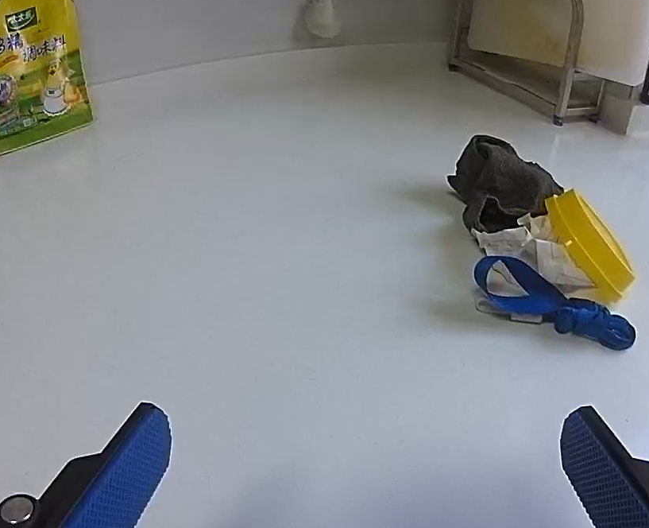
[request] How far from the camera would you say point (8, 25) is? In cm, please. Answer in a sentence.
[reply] Point (8, 25) sits 39.7 centimeters from the camera.
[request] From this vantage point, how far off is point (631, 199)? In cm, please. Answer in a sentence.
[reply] The distance from the camera to point (631, 199) is 36.9 centimeters.
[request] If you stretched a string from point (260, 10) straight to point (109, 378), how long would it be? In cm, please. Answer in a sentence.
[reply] The straight-line distance between point (260, 10) and point (109, 378) is 46.9 centimeters.
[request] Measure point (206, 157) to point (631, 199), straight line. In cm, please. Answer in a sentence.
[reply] Point (206, 157) and point (631, 199) sit about 37.9 centimeters from each other.
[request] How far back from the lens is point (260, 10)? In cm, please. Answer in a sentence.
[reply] Seen from the camera, point (260, 10) lies at a depth of 52.4 centimeters.
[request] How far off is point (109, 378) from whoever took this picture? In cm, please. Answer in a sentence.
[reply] Point (109, 378) sits 22.2 centimeters from the camera.
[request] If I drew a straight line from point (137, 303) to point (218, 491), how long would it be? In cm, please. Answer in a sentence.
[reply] A straight line from point (137, 303) to point (218, 491) would be 12.8 centimeters long.
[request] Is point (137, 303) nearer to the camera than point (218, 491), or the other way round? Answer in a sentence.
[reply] Comparing how far point (218, 491) and point (137, 303) are from the camera, the nearer is point (218, 491).
